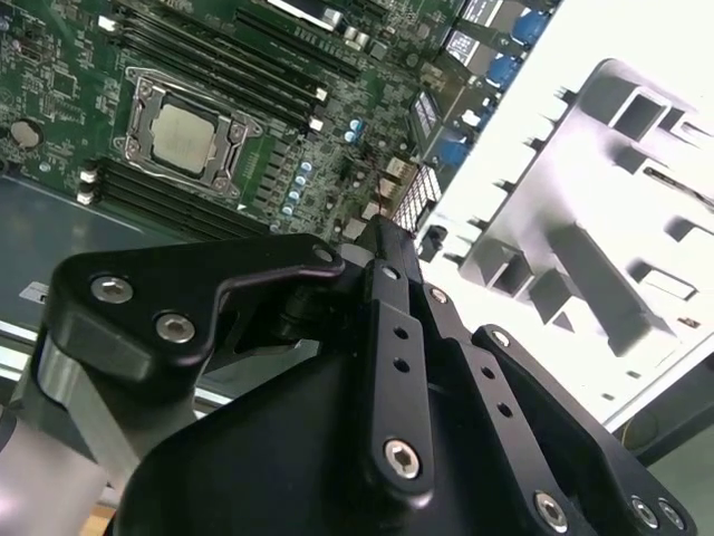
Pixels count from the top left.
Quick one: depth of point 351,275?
It's roughly 12.4 centimeters from the lens.
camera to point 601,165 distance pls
Maybe 34.9 centimeters.
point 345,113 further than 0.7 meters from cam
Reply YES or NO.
NO.
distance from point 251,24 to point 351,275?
Around 24.5 centimeters.
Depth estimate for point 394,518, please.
Depth: 6.1 centimeters.
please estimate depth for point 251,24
About 29.3 centimeters.
